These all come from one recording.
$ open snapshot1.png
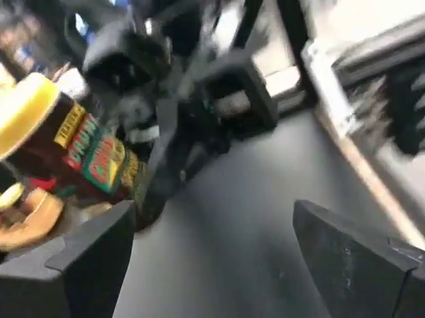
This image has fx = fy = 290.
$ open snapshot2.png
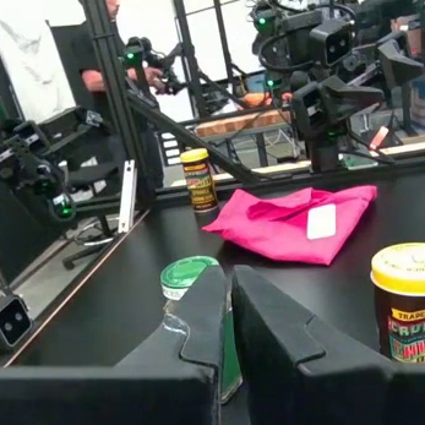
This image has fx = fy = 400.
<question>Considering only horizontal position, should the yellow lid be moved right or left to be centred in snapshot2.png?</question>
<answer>left</answer>
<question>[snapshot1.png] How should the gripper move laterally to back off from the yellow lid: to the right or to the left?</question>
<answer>right</answer>
